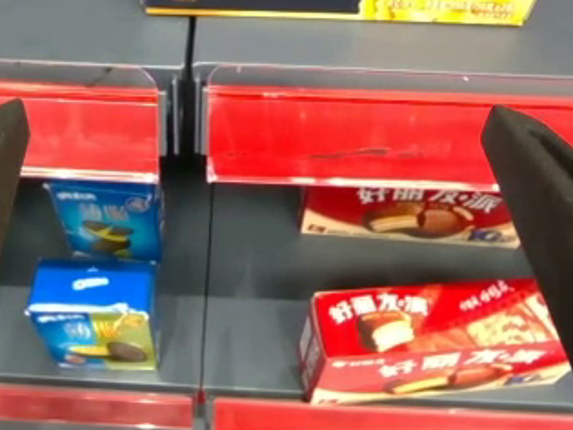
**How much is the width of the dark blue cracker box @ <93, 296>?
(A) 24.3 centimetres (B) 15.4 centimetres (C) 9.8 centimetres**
(C)

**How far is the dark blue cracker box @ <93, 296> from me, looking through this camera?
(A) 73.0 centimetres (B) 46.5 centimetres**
(B)

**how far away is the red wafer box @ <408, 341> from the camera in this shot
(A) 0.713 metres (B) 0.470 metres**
(B)

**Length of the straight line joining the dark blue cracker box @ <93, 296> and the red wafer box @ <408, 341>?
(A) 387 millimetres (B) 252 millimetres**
(B)

